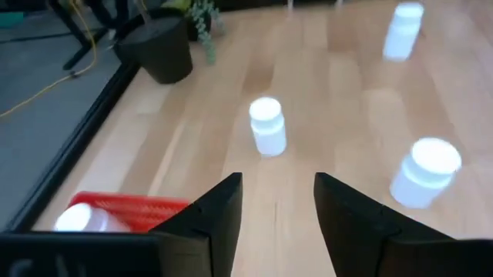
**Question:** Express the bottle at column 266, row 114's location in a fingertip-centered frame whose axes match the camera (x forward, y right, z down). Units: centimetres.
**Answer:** 16.1, 0.8, -4.8

